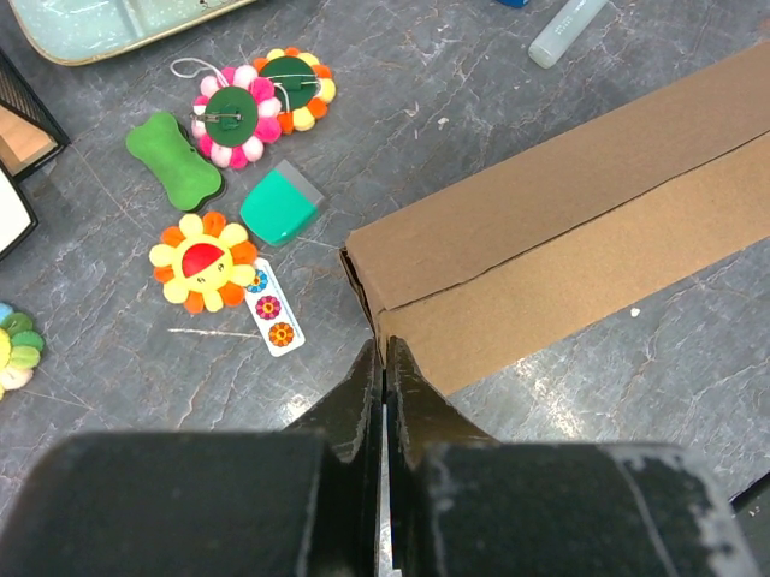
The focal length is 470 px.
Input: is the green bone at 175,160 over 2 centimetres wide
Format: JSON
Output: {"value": true}
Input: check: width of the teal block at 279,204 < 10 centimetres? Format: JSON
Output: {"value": true}
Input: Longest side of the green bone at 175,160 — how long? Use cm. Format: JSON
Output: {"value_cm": 7.2}
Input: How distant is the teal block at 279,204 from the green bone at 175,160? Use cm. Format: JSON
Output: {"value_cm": 8.1}
